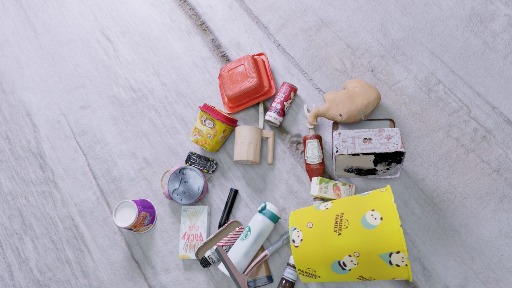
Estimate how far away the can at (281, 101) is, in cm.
113.1
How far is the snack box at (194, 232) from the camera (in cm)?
110.3
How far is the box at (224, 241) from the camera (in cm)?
105.9
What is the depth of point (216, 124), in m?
1.078
